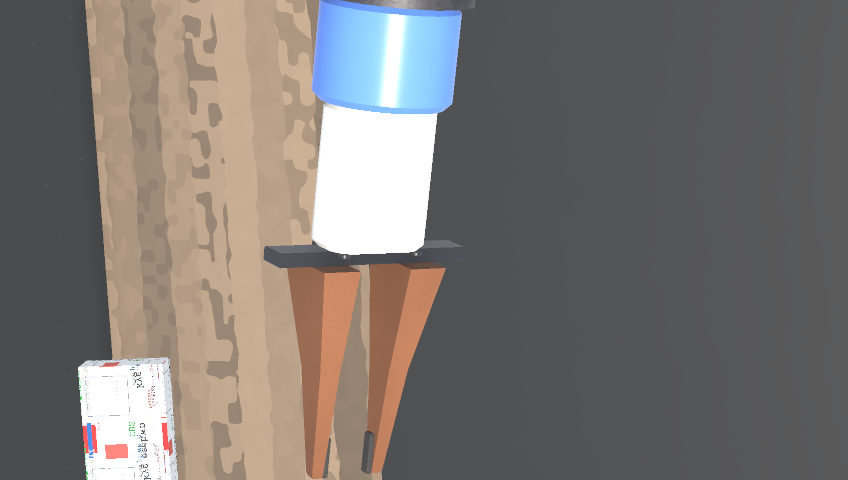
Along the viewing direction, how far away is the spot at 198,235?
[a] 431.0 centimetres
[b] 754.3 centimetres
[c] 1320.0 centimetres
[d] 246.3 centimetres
a
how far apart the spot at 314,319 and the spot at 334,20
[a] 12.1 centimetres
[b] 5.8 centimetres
a
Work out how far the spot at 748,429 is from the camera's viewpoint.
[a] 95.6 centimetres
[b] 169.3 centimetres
a
